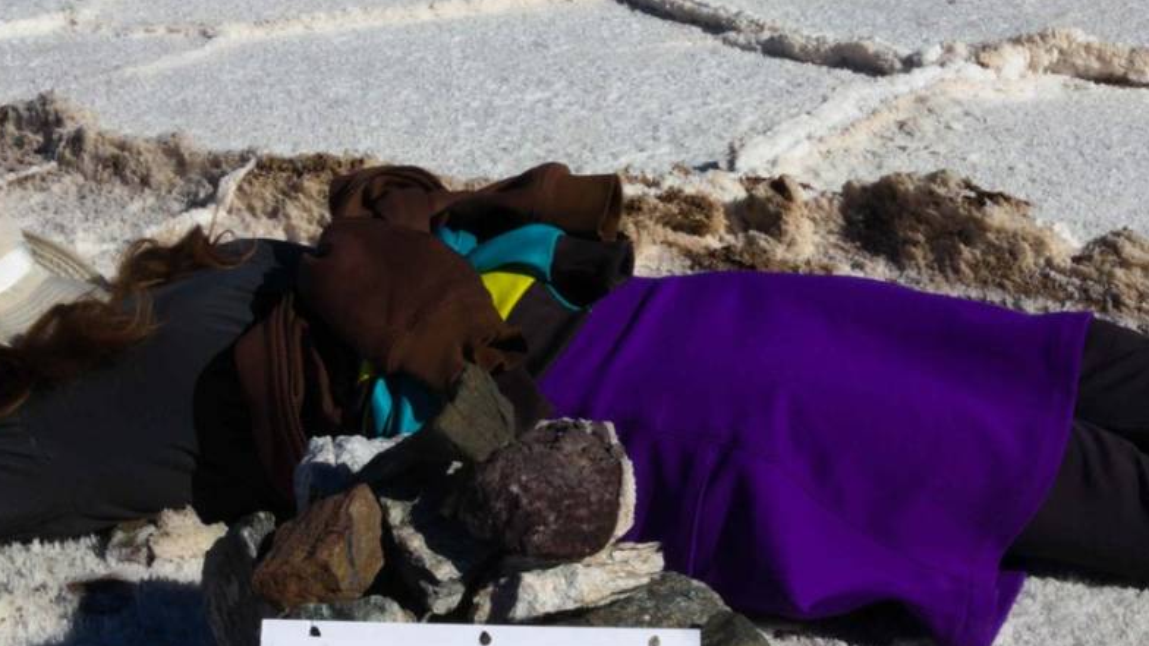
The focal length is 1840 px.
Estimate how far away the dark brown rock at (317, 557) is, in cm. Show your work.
Opposite edges: (256, 562), (384, 562)
Physical span ≈ 10.4 cm
Apparent span = 384 − 256 = 128 px
Depth = focal length × physical span / apparent span = 1840 × 10.4 / 128 = 149.5 cm
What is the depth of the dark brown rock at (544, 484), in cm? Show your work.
Opposite edges: (452, 494), (636, 494)
Physical span ≈ 15.2 cm
Apparent span = 636 − 452 = 184 px
Depth = focal length × physical span / apparent span = 1840 × 15.2 / 184 = 152.0 cm
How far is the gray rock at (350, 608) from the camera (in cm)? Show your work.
Opposite edges: (281, 613), (416, 616)
Physical span ≈ 10.6 cm
Apparent span = √((416 − 281)² + (616 − 613)²) = 135 px
Depth = focal length × physical span / apparent span = 1840 × 10.6 / 135 = 144.5 cm
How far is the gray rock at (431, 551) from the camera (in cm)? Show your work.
Opposite edges: (382, 502), (472, 595)
Physical span ≈ 10.8 cm
Apparent span = √((472 − 382)² + (595 − 502)²) = 129 px
Depth = focal length × physical span / apparent span = 1840 × 10.8 / 129 = 154.0 cm
